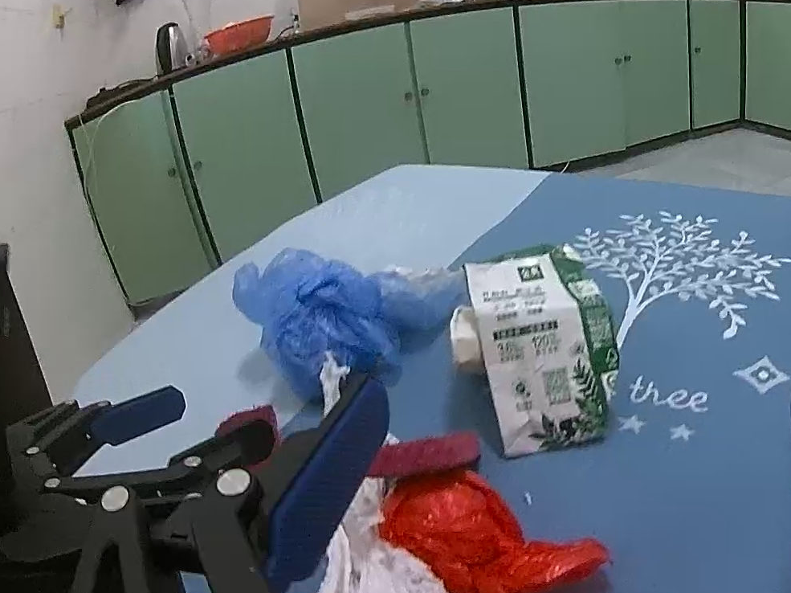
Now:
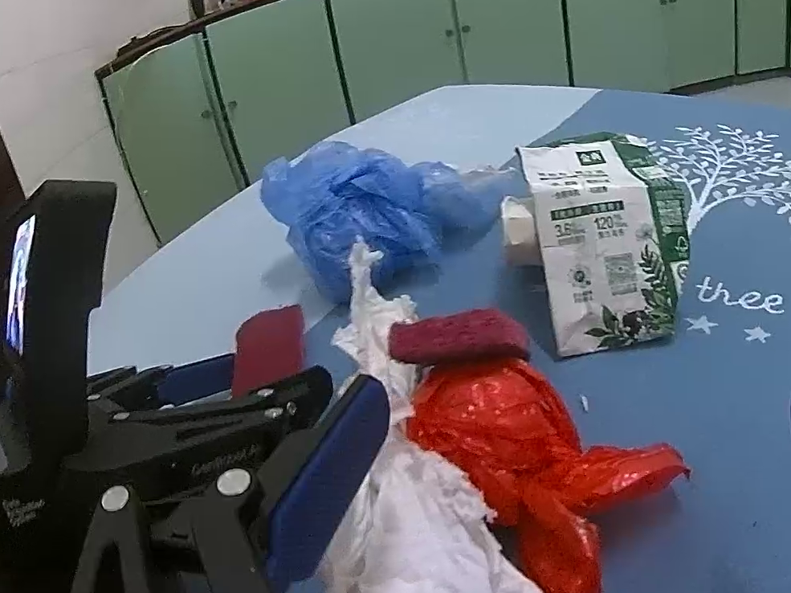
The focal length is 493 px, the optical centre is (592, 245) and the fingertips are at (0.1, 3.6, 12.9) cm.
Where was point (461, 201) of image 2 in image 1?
[415, 307]
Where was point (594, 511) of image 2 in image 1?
out of view
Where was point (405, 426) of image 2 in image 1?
[378, 529]
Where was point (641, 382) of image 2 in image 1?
[577, 480]
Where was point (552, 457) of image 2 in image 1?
[499, 550]
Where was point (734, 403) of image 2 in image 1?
[658, 498]
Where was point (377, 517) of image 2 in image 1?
out of view
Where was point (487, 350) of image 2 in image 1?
[440, 471]
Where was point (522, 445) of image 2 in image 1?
[473, 544]
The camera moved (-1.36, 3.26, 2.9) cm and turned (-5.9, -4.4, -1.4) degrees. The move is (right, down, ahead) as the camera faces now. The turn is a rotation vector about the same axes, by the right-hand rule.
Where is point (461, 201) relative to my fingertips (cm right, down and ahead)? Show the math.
Same point in image 1: (415, 307)
Lens distortion: too large to triangulate
Depth by eye ≈ 28.9 cm
Right of the camera ≈ -7.9 cm
Down from the camera ≈ -2.6 cm
From the fingertips = (right, down, depth) − fingertips = (-7.9, -2.6, 28.9) − (0.1, 3.6, 12.9) = (-8.0, -6.2, 16.0) cm
Between the fingers? no
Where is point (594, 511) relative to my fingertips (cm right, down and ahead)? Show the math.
Same point in image 1: out of view, so can't triangulate
Depth by eye ≈ 12.6 cm
Right of the camera ≈ 0.1 cm
Down from the camera ≈ 7.6 cm
From the fingertips = (right, down, depth) − fingertips = (0.1, 7.6, 12.6) − (0.1, 3.6, 12.9) = (0.0, 4.0, -0.3) cm
Between the fingers? no
